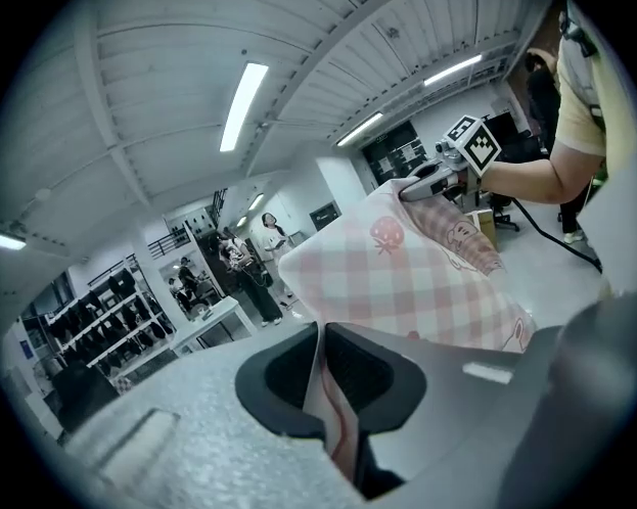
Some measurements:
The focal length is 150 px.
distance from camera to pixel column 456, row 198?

0.7 feet

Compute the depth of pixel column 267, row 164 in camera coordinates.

10.2 feet

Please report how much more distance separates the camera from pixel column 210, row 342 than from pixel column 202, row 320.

2.9 feet

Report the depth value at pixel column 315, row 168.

10.1 feet

